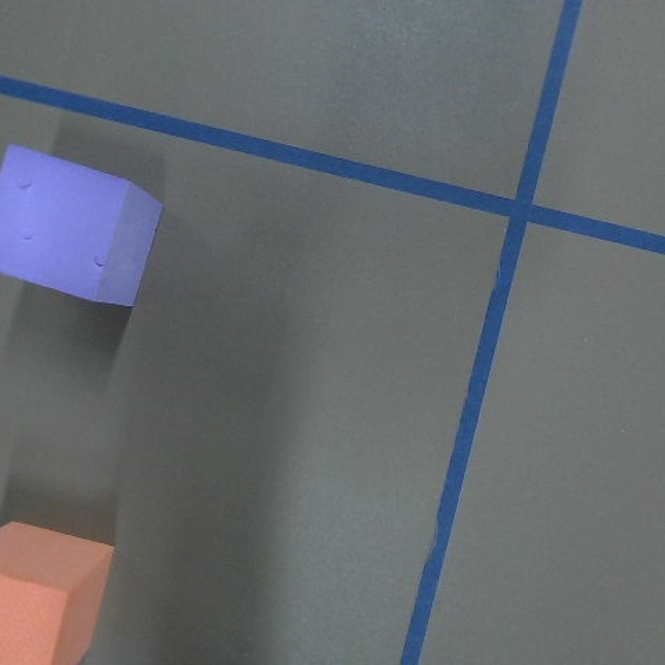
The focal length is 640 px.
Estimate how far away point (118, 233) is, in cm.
31.1
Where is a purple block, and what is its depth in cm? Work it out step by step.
Pixel: (67, 227)
Edges: (51, 287), (87, 167)
Size in the image = sqrt((87 - 51)**2 + (287 - 167)**2) = 125 px
Physical size ~ 5.9 cm
Distance from the camera = focal length * physical size / size in the image = 640 * 5.9 / 125 = 30.2 cm
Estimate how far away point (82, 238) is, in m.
0.30
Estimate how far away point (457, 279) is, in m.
0.36
